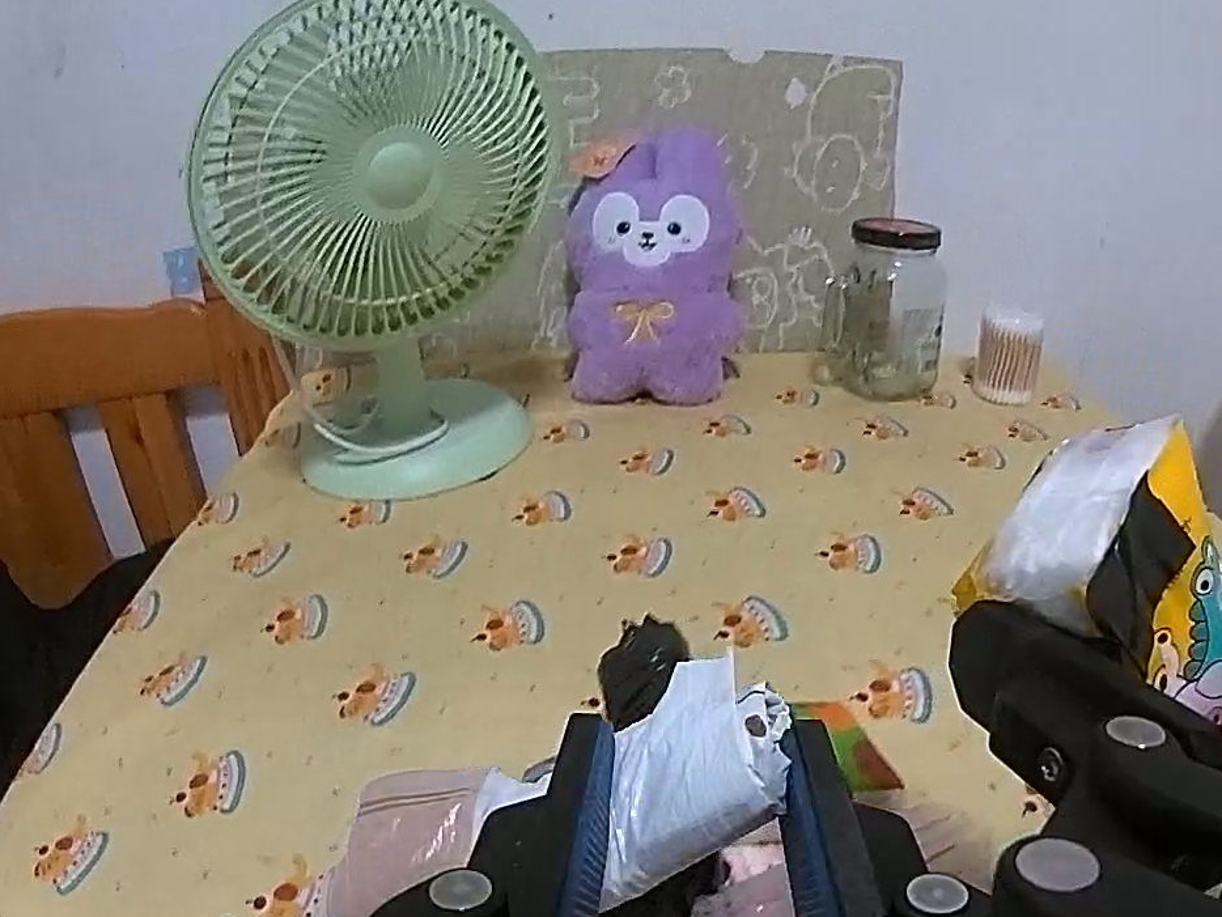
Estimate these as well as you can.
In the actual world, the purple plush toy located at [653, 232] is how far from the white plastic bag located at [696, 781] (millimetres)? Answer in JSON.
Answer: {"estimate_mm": 546}
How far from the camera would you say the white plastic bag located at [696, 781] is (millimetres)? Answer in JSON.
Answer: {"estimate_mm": 110}
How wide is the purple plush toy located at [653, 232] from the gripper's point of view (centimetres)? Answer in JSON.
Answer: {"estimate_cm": 12.6}
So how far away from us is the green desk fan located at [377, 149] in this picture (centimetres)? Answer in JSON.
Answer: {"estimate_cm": 35.7}
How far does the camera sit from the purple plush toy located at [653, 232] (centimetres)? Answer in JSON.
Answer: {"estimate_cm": 58.8}
